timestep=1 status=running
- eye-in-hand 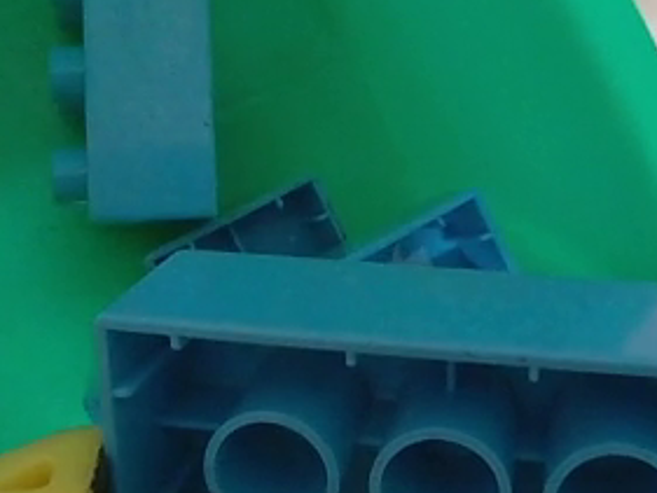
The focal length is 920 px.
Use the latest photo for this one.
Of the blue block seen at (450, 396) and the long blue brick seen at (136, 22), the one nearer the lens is the blue block.
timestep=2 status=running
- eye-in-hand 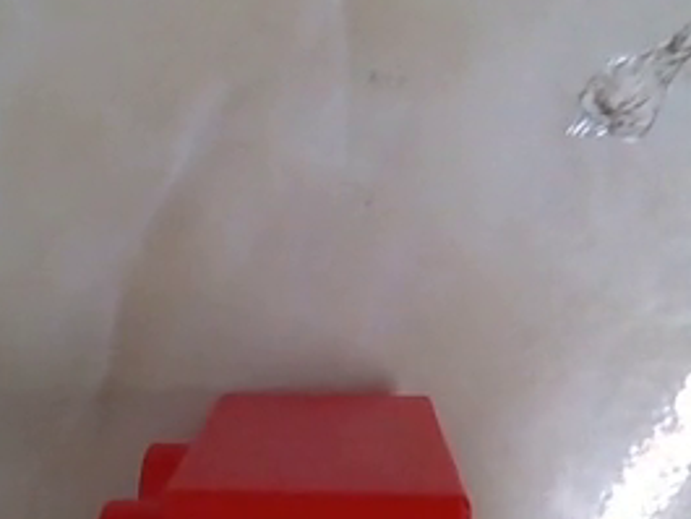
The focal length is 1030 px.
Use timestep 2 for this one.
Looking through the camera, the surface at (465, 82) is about 3.7 inches away.
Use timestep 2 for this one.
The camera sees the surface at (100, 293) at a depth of 3.6 inches.
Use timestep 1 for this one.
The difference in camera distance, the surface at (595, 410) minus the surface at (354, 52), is -4.0 inches.
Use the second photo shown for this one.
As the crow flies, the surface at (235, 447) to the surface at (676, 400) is 1.9 inches.
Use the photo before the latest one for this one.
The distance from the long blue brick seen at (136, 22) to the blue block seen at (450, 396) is 3.5 inches.
